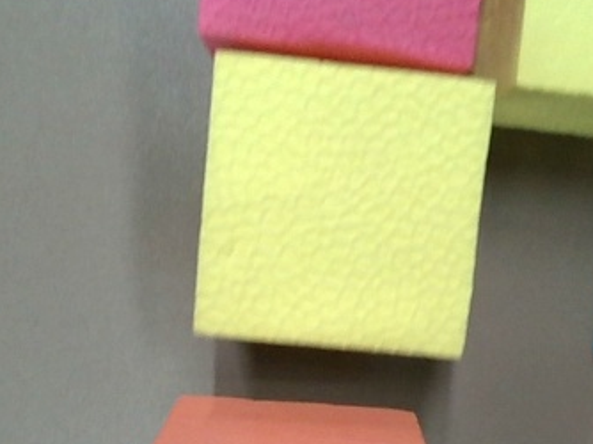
- the yellow block at (345, 201) distance from lens: 146 mm
- less depth (point (577, 427) vs point (217, 288)): Point (217, 288)
- point (517, 27) range from camera: 152 mm
- point (32, 407) depth estimate: 212 mm
